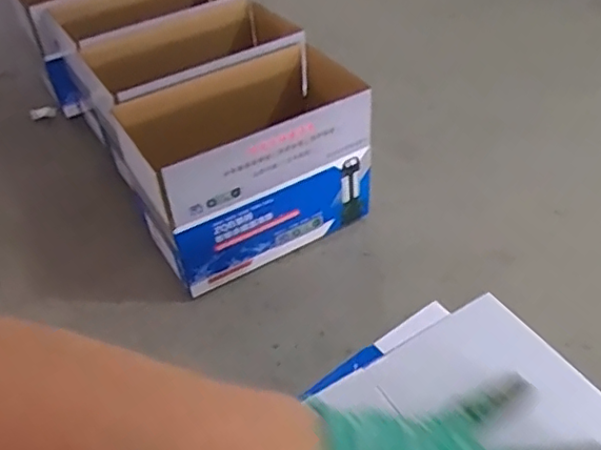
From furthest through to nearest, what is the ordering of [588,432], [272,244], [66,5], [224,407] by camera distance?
[66,5] > [272,244] > [588,432] > [224,407]

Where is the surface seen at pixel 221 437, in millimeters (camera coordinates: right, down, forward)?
(-40, 108, 309)

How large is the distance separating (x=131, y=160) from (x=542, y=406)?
0.900 metres

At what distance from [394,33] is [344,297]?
2.882 feet

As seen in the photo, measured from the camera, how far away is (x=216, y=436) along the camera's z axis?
1.014 ft

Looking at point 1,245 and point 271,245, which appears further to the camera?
point 1,245

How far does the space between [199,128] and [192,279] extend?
291 mm

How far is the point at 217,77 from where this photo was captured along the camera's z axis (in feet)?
3.611

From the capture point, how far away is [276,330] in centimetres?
103.3

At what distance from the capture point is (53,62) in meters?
1.279

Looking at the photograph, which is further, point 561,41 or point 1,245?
point 561,41

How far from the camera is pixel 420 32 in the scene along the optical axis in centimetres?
162.6

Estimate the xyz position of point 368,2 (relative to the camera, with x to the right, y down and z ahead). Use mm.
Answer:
(187, -611, 1689)

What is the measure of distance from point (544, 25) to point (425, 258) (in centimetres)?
89.2

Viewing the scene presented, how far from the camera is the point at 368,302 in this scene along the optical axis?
1.049 m

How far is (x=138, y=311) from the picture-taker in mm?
1047

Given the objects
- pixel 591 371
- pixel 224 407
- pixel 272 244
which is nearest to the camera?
pixel 224 407

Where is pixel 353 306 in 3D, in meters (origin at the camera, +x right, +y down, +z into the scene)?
(0.089, 0.139, 1.045)

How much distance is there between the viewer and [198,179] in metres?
0.922

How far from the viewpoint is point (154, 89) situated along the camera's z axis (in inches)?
40.79

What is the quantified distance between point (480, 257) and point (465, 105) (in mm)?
509

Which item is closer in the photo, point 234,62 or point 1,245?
point 234,62

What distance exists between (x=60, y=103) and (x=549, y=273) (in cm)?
109.1
